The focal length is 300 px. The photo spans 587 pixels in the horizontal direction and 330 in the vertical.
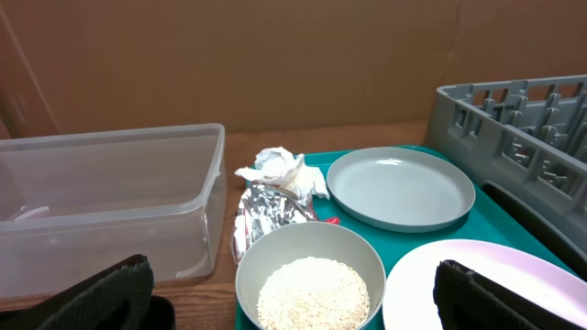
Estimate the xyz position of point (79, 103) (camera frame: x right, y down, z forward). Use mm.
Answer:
(-433, -126, 591)

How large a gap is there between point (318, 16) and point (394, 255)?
424 mm

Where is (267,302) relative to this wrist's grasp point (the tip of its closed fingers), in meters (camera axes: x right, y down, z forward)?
(-0.023, 0.086, 0.166)

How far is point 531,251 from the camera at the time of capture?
30.1 cm

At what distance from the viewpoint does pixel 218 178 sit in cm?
32.0

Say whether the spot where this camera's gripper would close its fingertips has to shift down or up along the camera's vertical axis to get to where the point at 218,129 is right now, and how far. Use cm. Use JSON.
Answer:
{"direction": "up", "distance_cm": 8.1}

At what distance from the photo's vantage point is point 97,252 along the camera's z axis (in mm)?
265

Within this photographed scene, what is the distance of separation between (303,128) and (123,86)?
0.363 m

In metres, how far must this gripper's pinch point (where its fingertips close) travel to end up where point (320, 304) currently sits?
0.182

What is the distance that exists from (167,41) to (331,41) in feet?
0.986

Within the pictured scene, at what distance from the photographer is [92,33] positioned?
530 mm

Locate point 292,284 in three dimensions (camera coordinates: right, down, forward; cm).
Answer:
(-0.3, 11.0, 27.5)

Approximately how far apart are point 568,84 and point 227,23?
0.595m

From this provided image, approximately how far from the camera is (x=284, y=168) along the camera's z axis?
39.4 centimetres

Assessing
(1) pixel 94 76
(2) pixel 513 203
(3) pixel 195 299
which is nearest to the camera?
(3) pixel 195 299

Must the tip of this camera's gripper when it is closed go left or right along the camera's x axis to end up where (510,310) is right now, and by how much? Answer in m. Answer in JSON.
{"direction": "right", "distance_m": 0.048}

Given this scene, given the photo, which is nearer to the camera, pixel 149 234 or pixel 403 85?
pixel 149 234

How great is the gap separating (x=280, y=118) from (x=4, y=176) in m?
0.435

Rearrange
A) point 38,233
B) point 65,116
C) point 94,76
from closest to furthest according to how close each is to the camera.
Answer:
point 38,233
point 94,76
point 65,116

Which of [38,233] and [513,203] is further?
[513,203]

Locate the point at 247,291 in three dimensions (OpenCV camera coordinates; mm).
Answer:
(-40, 106, 250)

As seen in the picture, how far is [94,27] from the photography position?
0.526m

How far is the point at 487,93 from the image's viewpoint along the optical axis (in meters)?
0.492

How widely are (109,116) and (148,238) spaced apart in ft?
1.499

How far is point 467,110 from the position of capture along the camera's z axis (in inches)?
16.09

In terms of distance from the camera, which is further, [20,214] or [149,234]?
[20,214]

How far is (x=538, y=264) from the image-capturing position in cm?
27.2
